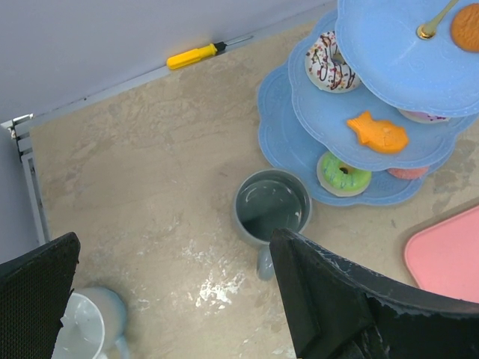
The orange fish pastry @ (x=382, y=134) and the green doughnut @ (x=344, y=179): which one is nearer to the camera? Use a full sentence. In the depth comparison of the orange fish pastry @ (x=382, y=134) and the green doughnut @ (x=344, y=179), the closer one is the orange fish pastry.
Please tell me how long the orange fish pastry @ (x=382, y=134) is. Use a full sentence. The overall length of the orange fish pastry @ (x=382, y=134) works out to 64mm.
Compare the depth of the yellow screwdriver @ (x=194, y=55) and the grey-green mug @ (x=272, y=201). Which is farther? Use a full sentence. Of the yellow screwdriver @ (x=194, y=55) and the grey-green mug @ (x=272, y=201), the one sitting further away is the yellow screwdriver.
